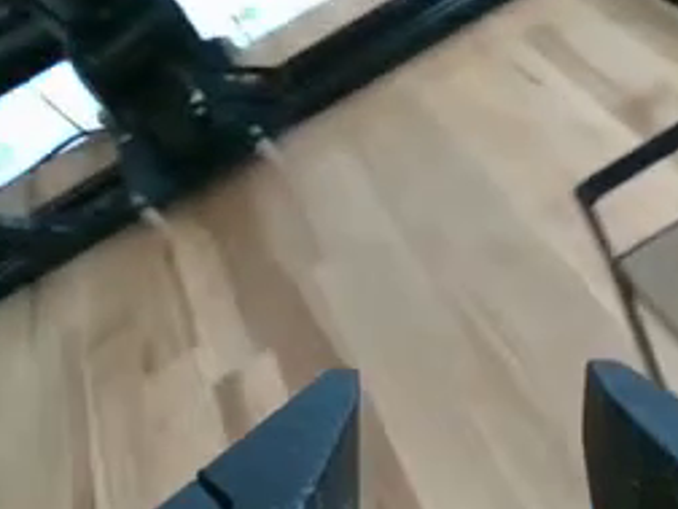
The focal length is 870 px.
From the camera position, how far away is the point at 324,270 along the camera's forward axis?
584mm

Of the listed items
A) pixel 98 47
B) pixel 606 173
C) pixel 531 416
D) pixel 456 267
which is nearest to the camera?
pixel 606 173

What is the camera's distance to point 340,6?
834mm

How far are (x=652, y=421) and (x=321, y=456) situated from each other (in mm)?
34

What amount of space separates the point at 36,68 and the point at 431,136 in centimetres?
56.9

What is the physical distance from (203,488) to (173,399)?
0.505 meters

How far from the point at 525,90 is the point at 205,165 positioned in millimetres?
265

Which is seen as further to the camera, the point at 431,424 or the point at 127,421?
the point at 127,421

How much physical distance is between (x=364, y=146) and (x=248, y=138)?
0.334ft

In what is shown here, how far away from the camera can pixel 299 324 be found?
55.9 centimetres

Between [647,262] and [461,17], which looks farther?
[461,17]

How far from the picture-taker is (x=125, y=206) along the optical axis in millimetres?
724

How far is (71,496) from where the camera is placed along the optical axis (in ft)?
1.781

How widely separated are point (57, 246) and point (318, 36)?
0.988ft

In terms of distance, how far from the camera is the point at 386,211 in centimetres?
59.8

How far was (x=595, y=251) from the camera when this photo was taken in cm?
49.1

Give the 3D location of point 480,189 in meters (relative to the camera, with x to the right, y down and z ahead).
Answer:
(0.094, -0.043, 0.572)

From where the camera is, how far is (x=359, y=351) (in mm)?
520

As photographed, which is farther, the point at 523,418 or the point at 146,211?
the point at 146,211

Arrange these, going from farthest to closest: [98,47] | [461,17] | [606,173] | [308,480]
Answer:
[461,17] → [98,47] → [606,173] → [308,480]

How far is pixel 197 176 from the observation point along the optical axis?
718mm

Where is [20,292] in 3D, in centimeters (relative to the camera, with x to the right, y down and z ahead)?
(-26.1, 3.1, 73.4)

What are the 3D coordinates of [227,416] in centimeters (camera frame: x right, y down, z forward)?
(-6.6, 9.7, 53.1)
